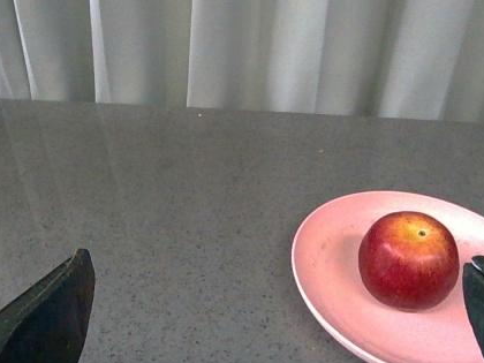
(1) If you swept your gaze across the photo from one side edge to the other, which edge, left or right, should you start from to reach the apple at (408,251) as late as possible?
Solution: left
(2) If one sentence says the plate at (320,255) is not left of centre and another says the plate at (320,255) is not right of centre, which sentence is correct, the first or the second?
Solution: the first
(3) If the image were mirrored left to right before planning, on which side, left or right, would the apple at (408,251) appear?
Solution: left
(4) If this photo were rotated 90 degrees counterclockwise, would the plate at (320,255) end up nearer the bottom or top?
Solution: top
